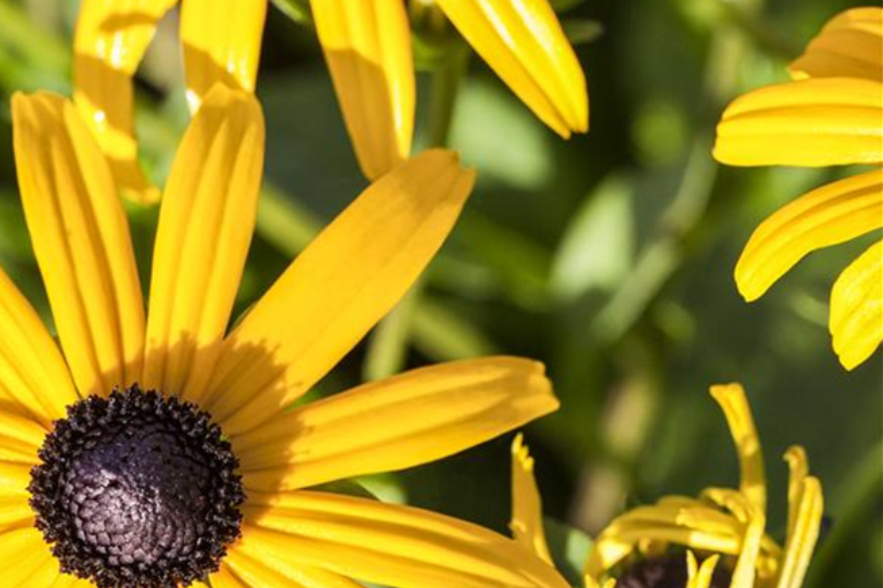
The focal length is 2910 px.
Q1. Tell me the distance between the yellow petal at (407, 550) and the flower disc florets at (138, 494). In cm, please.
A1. 2.1cm

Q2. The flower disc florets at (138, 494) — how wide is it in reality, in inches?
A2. 0.6in

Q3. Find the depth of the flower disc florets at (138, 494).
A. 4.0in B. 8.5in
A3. B

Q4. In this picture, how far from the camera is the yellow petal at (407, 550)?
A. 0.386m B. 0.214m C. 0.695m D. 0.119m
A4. B

